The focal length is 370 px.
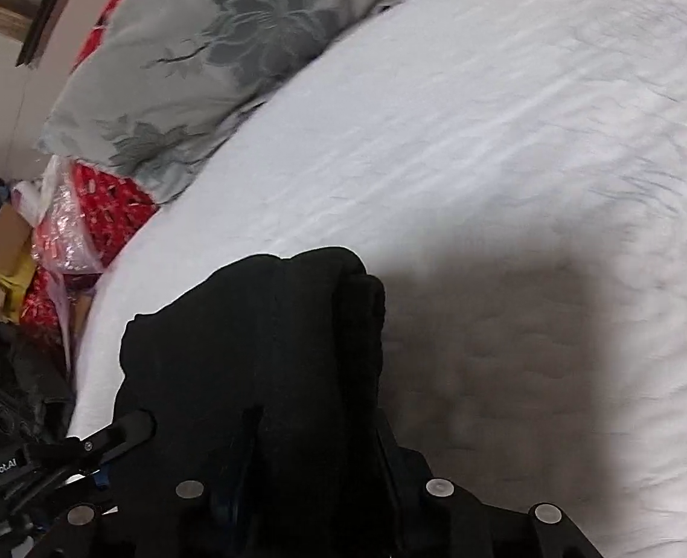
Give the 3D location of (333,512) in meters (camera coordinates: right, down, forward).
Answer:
(-0.002, 0.059, 0.082)

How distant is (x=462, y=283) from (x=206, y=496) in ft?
0.403

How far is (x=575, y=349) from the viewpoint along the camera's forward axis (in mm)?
109

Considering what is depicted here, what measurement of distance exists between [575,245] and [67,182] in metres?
0.856

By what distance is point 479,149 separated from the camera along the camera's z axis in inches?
6.62

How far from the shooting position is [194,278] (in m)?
0.323

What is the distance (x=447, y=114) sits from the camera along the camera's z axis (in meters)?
0.192

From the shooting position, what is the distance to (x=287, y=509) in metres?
0.082

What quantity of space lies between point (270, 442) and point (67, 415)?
0.770 m

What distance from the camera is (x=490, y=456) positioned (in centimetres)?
11.3

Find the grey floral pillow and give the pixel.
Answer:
(241,28)

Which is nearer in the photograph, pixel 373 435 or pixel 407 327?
pixel 373 435

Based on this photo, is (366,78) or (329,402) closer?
(329,402)

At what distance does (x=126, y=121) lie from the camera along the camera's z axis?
398 millimetres

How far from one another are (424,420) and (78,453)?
0.580ft

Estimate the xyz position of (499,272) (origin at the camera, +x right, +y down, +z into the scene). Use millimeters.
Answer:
(62, -4, 140)

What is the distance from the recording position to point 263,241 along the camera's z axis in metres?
0.263

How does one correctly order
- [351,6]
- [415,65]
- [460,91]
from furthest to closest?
[351,6] → [415,65] → [460,91]
